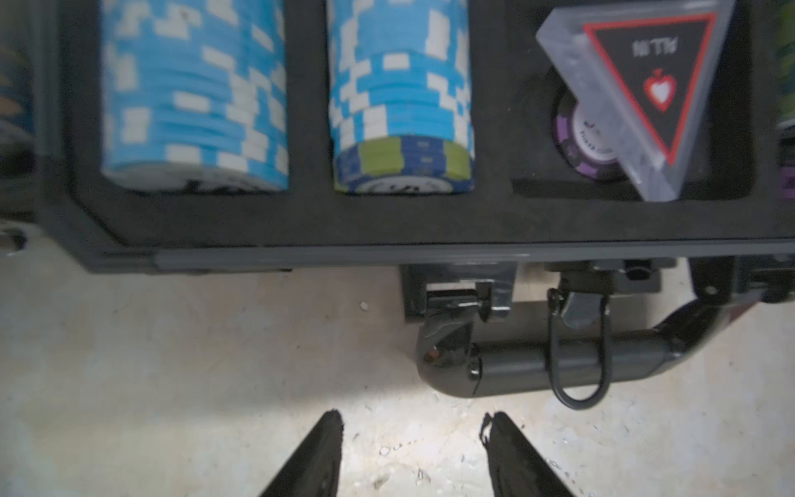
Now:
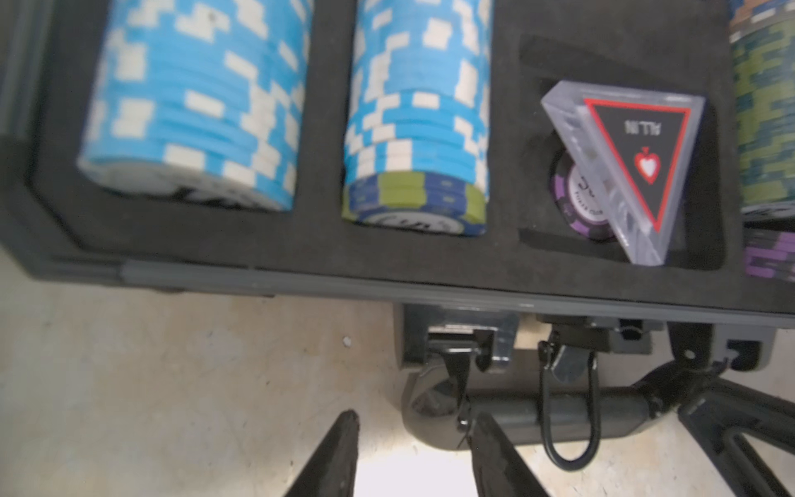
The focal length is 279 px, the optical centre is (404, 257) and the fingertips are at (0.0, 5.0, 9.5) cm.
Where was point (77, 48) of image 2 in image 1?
[83, 63]
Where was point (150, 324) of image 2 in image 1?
[194, 303]
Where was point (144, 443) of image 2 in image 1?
[206, 401]
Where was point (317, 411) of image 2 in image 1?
[344, 369]
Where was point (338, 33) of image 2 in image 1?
[309, 2]
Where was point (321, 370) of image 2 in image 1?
[343, 333]
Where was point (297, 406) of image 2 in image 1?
[326, 365]
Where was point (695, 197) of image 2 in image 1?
[719, 119]
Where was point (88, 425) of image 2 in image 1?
[161, 390]
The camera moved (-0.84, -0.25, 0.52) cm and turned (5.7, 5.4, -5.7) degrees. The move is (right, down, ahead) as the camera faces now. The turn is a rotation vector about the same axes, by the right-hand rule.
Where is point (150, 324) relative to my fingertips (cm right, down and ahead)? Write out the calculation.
Match in image 1: (194, 303)
Lens distortion: small, but non-square pixels can throw off triangulation
Depth by eye ≈ 9.9 cm
Right of the camera ≈ -9.1 cm
Down from the camera ≈ 2.2 cm
From the fingertips = (right, down, depth) − fingertips = (-9.1, 2.2, 9.9) − (0.0, 5.0, 9.5) = (-9.1, -2.8, 0.4) cm
If I closed now, would that point be between the fingertips? no
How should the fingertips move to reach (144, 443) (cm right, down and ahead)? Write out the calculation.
Match in image 1: (206, 401)
Lens distortion: small
Corrected for the turn = (206, 401) rotated by (-5.7, -5.4, 5.7) degrees = (133, 427)
Parallax in y = 427 − 443 = -16 px
Pixels from centre = 427 − 257 = 170 px
Depth = (focal length × move down − pixels from centre × move ahead) / parallax = (279 × (-0.25) − 170 × 0.52) / (-16) = (-69.75 − 88.4) / (-16) = -158.15 / (-16) = 9.9 cm
Right of the camera ≈ -9.3 cm
Down from the camera ≈ 6.2 cm
From the fingertips = (right, down, depth) − fingertips = (-9.3, 6.2, 9.9) − (0.0, 5.0, 9.5) = (-9.3, 1.2, 0.4) cm
If I closed now, would that point be between the fingertips? no
